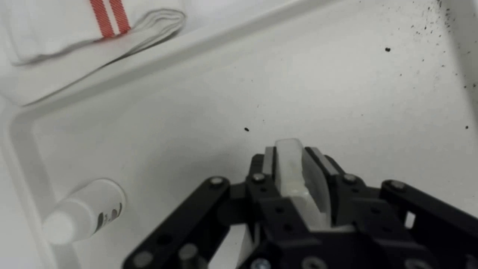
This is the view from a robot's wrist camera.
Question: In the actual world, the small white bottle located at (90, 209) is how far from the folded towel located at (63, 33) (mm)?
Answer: Estimated: 152 millimetres.

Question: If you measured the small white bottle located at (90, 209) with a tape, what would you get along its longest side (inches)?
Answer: close to 3.0 inches

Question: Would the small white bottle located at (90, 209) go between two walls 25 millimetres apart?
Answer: no

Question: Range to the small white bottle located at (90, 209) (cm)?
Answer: Around 23.7 centimetres.

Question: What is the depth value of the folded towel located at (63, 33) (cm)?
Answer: About 23.2 centimetres from the camera.

